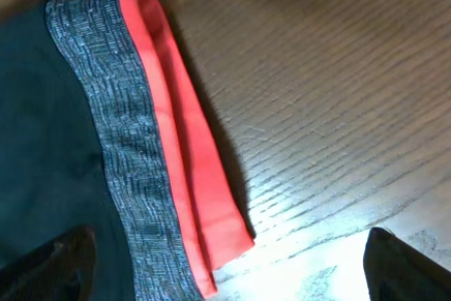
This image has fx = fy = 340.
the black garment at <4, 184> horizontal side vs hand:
Left
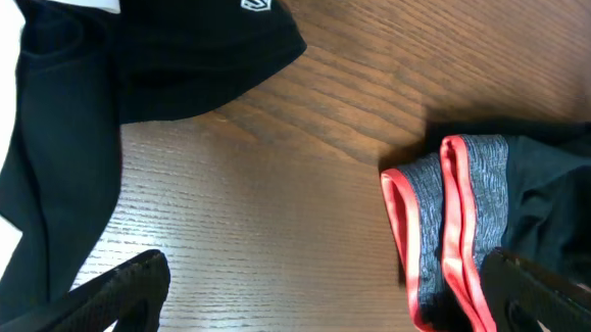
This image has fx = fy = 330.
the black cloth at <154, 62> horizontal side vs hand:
Left
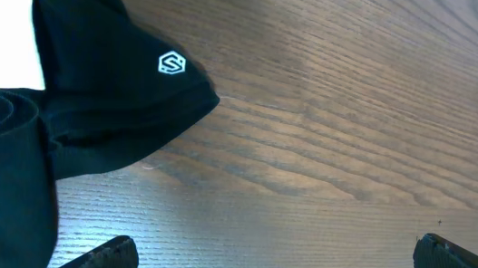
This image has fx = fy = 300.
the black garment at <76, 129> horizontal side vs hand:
Left
